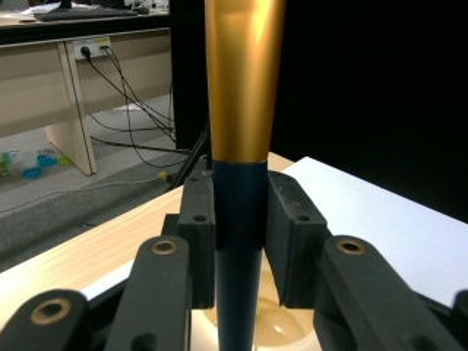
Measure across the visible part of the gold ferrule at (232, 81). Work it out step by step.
Real size ≈ 1.8 cm
Endpoints: (208, 81), (277, 81)
Size in the image = 277 - 208 = 69 px
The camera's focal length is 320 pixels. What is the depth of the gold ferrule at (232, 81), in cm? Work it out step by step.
Distance from the camera = focal length × real size / size in the image = 320 × 1.8 / 69 = 8.3 cm
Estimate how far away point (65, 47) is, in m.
1.41
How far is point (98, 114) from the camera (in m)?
2.54
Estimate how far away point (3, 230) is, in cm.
141.8
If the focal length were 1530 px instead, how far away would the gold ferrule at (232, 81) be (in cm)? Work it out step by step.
Distance from the camera = focal length × real size / size in the image = 1530 × 1.8 / 69 = 39.9 cm
